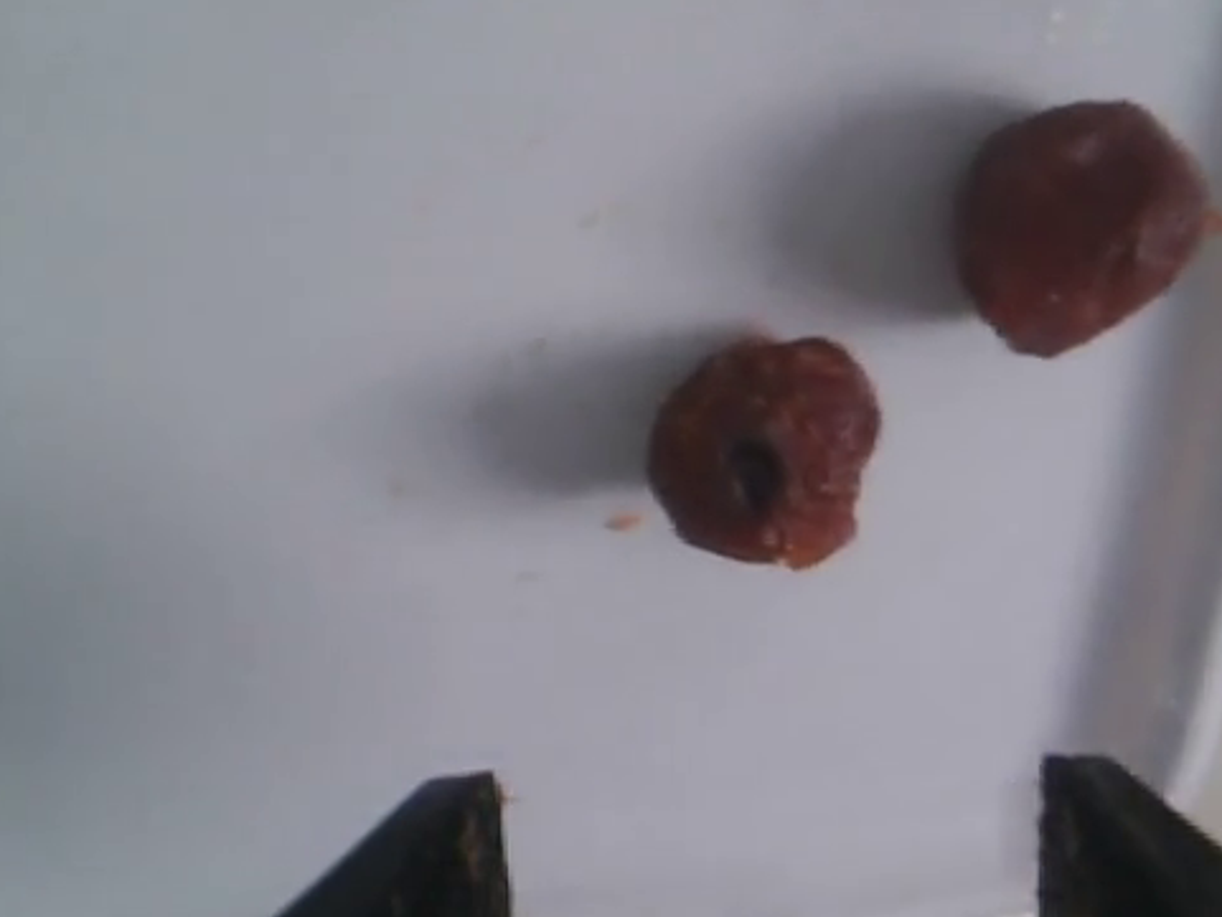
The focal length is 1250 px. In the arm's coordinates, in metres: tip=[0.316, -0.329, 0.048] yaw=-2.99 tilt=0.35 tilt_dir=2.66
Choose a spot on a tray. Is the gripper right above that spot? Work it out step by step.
Tray: pixel (336, 275)
Where the gripper would land: (648, 559)
Gap right in the image ≈ -0.032 m
Gap up in the image ≈ 0.041 m
Image right, in the arm's axes = (cos(yaw), sin(yaw)) = (cos(-2.99), sin(-2.99)) = (-0.989, -0.151)
Image up, in the arm's axes = (-sin(yaw), cos(yaw)) = (0.151, -0.989)
Move = gap right × image right + gap up × image up = -0.032 × (-0.989, -0.151) + 0.041 × (0.151, -0.989) = (0.038, -0.036) m
Target = tip + move = (0.316, -0.329) + (0.038, -0.036) = (0.354, -0.365) m
Distance to move = √(0.038² + (-0.036)²) = 0.052 m
Lined up (within 0.02 m)? 0.052 ≥ 0.02, so no
